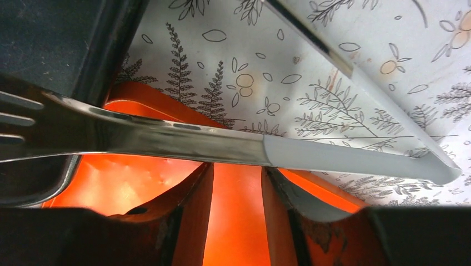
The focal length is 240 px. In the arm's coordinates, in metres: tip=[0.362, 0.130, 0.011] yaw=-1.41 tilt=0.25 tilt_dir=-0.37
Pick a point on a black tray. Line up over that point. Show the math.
Black tray: pixel (66, 37)
Spot straight below the gripper: (234, 156)
Gap right in the image ~ -0.070 m
Gap up in the image ~ 0.078 m
Image right, in the arm's axes = (cos(yaw), sin(yaw)) = (cos(-1.41), sin(-1.41)) = (0.160, -0.987)
Image up, in the arm's axes = (-sin(yaw), cos(yaw)) = (0.987, 0.160)
Move = gap right * image right + gap up * image up = -0.070 * (0.160, -0.987) + 0.078 * (0.987, 0.160) = (0.066, 0.082) m
Target = tip + move = (0.362, 0.130) + (0.066, 0.082) = (0.428, 0.212) m
Distance to move = sqrt(0.066**2 + 0.082**2) = 0.105 m
Lined up to begin with (within 0.02 m)? 0.105 >= 0.02, so no
